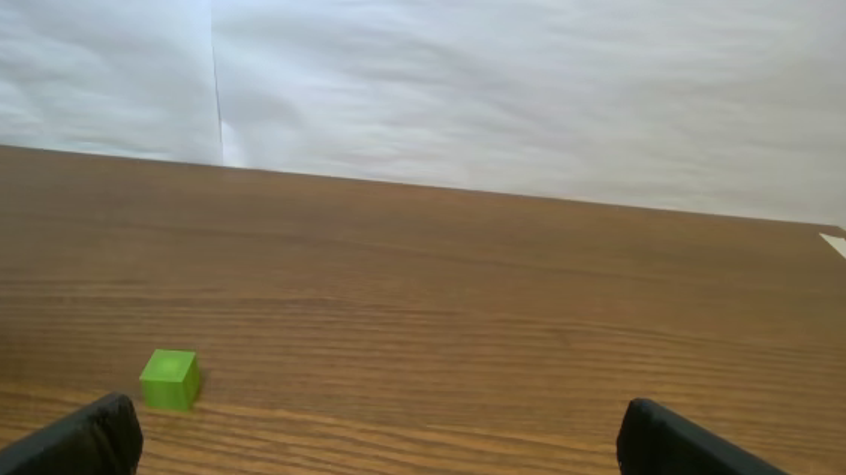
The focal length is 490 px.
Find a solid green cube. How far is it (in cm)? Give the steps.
Position in the image: (171, 373)
Endpoints: (141, 378), (199, 381)
Span in pixels = sqrt((199 - 141)^2 + (381 - 378)^2) = 58 px
Physical span ≈ 3.4 cm
Distance = focal length * physical span / span in pixels = 490 * 3.4 / 58 = 28.7 cm
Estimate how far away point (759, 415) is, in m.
0.342
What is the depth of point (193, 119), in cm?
61.2
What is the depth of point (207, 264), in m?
0.449
